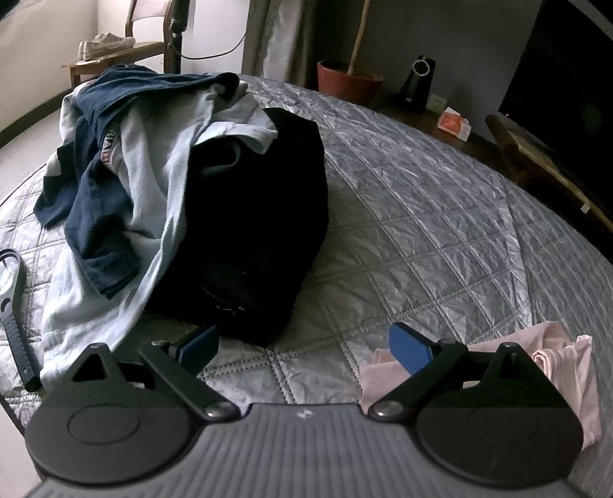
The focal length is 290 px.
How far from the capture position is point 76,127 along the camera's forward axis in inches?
7.86

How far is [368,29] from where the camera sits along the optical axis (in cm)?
96.4

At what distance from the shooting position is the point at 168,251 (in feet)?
0.549

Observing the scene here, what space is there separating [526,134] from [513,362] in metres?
1.349

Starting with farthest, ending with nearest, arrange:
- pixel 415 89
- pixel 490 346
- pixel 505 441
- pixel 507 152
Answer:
pixel 415 89, pixel 507 152, pixel 490 346, pixel 505 441

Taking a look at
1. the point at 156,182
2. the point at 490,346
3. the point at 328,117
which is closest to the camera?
the point at 156,182

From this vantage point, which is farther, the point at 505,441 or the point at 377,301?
the point at 377,301

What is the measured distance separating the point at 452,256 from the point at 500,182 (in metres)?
0.318

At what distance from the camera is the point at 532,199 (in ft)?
1.527

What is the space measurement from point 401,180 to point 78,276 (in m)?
0.381

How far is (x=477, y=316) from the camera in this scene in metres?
0.241

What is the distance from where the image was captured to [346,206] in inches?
11.99

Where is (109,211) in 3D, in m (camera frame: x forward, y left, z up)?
(0.164, 0.136, 0.034)

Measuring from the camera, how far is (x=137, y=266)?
0.171 meters

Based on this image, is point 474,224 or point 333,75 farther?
point 333,75

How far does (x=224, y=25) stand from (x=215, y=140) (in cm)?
112.8

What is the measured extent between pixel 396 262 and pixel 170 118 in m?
0.244

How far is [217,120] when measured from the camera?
0.207m

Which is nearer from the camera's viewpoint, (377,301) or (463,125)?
(377,301)

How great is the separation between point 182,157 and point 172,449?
184 millimetres

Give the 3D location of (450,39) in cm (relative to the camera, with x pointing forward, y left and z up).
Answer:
(85.8, -65.4, 98.5)

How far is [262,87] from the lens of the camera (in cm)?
51.4

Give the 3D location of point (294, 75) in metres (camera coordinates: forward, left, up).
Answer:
(1.021, 0.039, 0.776)
